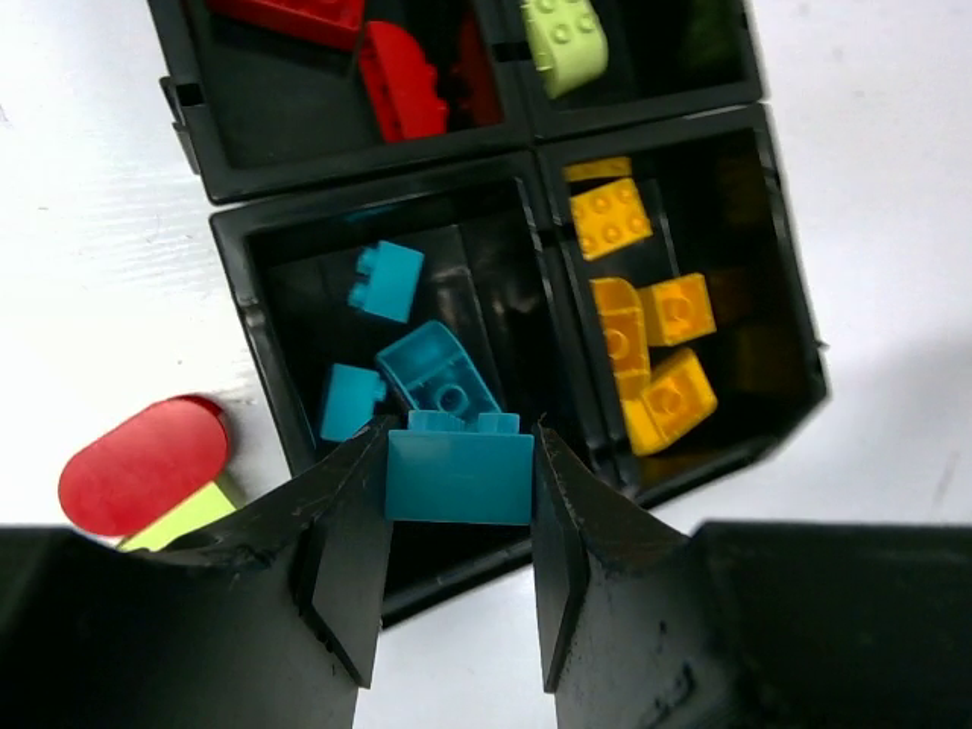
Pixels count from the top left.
If I want to set a napkin beside the pale lime green lego @ (568, 44) on the side away from the red lego @ (400, 76), which side of the pale lime green lego @ (568, 44) is that in the image, left or right?
A) left B) right
B
Someone named the side of the pale lime green lego @ (568, 44) that the red lego @ (400, 76) is on and got it right. Which side did they name, right or left?
A) right B) left
B
